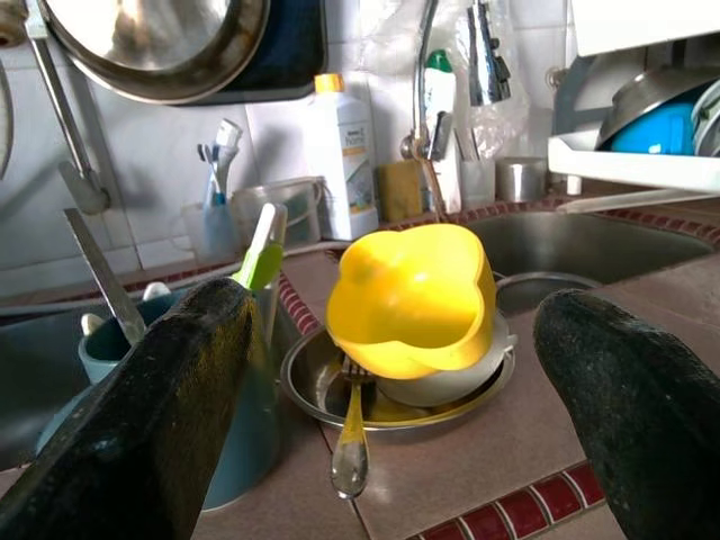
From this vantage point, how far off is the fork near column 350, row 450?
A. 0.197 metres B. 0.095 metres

A

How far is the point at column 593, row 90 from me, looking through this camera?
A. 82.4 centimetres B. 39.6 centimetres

A

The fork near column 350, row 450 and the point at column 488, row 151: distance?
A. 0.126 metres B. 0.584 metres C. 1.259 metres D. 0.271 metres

B

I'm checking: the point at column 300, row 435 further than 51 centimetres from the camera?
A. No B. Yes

A

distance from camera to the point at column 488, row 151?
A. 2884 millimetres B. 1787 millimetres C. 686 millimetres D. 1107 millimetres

C

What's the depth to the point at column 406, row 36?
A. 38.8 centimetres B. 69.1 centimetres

B

